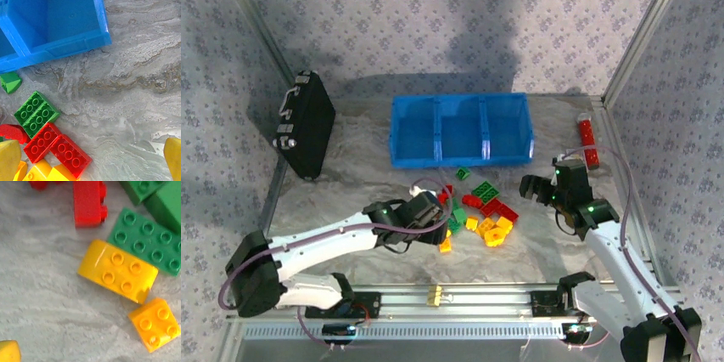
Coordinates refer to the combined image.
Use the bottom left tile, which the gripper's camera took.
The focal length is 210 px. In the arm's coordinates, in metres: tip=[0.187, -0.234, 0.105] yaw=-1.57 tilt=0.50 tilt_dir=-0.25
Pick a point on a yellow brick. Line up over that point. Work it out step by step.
Yellow brick: at (117, 271)
Spot straight below the gripper: (92, 316)
Offset right in the picture ≈ 0.018 m
Offset up in the picture ≈ 0.038 m
Picture right, in the arm's axes = (cos(yaw), sin(yaw)) = (cos(-1.57), sin(-1.57)) = (0.001, -1.000)
Picture up, in the arm's axes = (-sin(yaw), cos(yaw)) = (1.000, 0.001)
Move = offset right · picture right + offset up · picture up = 0.018 · (0.001, -1.000) + 0.038 · (1.000, 0.001) = (0.038, -0.018) m
New position = tip + move = (0.187, -0.234) + (0.038, -0.018) = (0.225, -0.252) m
Distance to move = √(0.038² + (-0.018)²) = 0.042 m
Already lined up (within 0.02 m)? 0.042 ≥ 0.02, so no
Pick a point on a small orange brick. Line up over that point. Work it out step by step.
Small orange brick: at (155, 323)
Spot straight below the gripper: (92, 316)
Offset right in the picture ≈ 0.049 m
Offset up in the picture ≈ -0.004 m
Picture right, in the arm's axes = (cos(yaw), sin(yaw)) = (cos(-1.57), sin(-1.57)) = (0.001, -1.000)
Picture up, in the arm's axes = (-sin(yaw), cos(yaw)) = (1.000, 0.001)
Move = offset right · picture right + offset up · picture up = 0.049 · (0.001, -1.000) + (-0.004) · (1.000, 0.001) = (-0.004, -0.049) m
New position = tip + move = (0.187, -0.234) + (-0.004, -0.049) = (0.183, -0.283) m
Distance to move = √((-0.004)² + (-0.049)²) = 0.049 m
Already lined up (within 0.02 m)? 0.049 ≥ 0.02, so no
